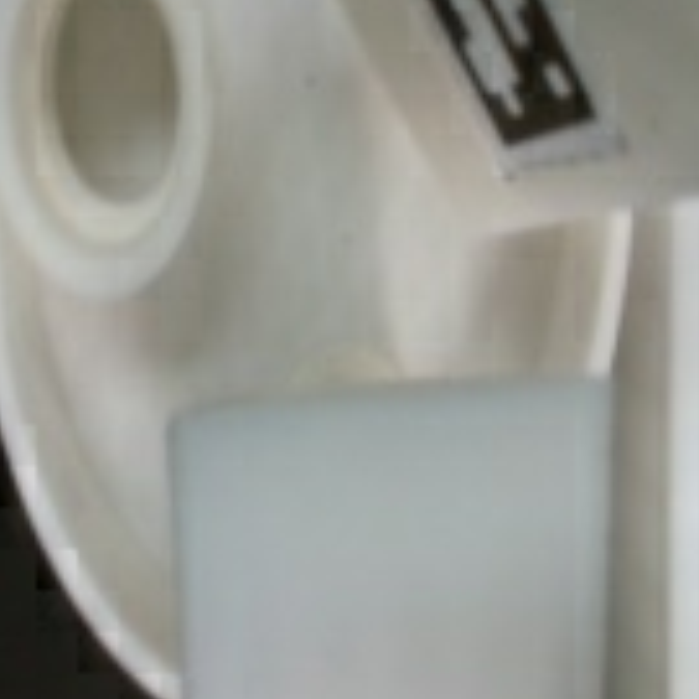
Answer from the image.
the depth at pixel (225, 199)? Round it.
14 centimetres
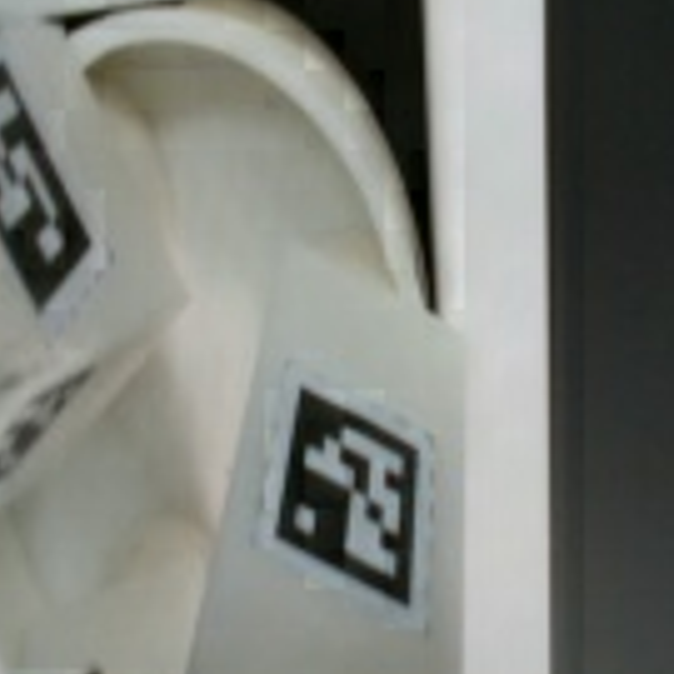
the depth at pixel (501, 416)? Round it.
15 centimetres
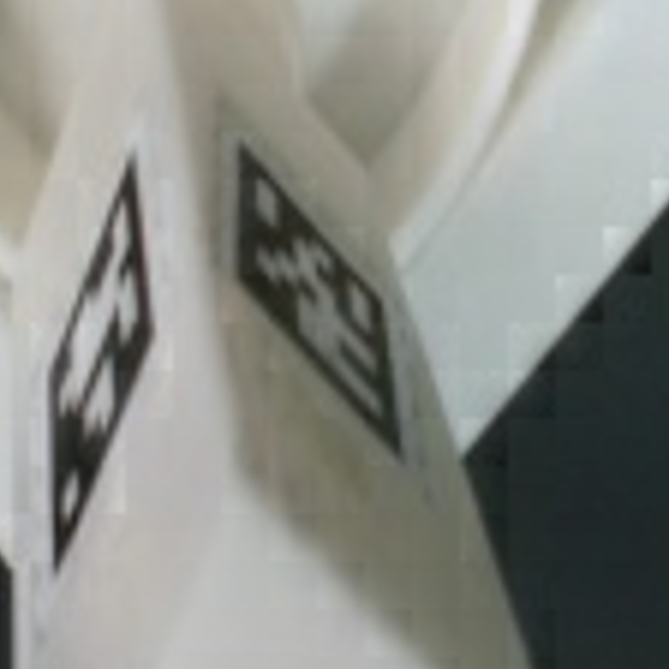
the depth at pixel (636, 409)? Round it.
19 centimetres
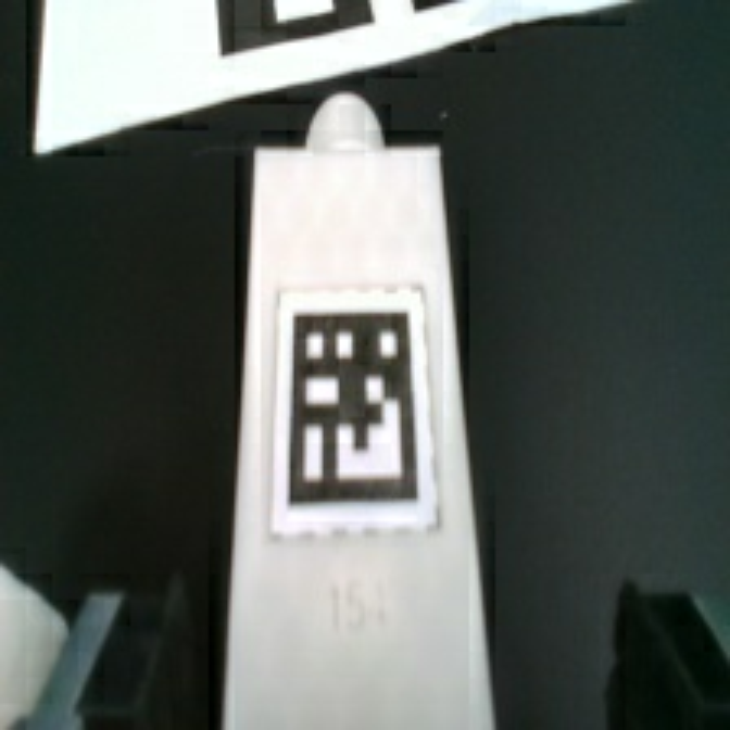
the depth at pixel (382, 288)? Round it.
9 centimetres
